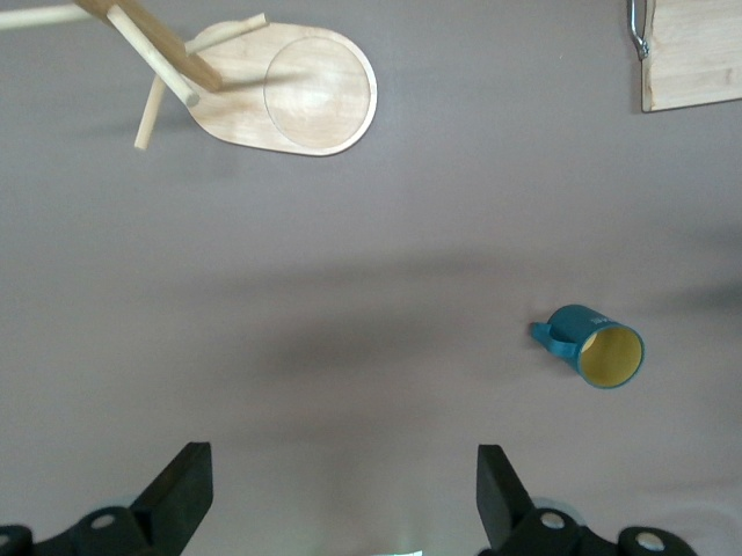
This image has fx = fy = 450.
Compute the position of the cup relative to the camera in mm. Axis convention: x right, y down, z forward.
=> [281, 81, 554]
